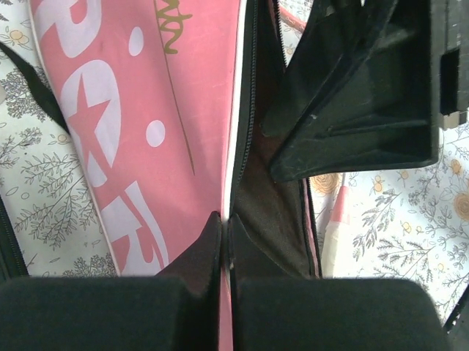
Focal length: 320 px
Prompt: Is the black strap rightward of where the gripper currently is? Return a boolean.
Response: False

